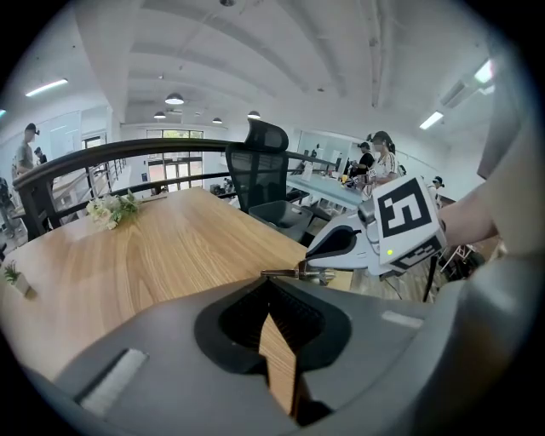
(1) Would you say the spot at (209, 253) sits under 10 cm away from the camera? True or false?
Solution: False.
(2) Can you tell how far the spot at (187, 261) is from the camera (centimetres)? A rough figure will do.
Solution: 25 cm.
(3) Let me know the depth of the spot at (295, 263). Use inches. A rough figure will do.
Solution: 12 in.
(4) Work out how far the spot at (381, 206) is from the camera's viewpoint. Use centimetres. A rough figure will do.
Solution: 12 cm.
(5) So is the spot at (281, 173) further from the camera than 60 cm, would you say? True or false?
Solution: True.
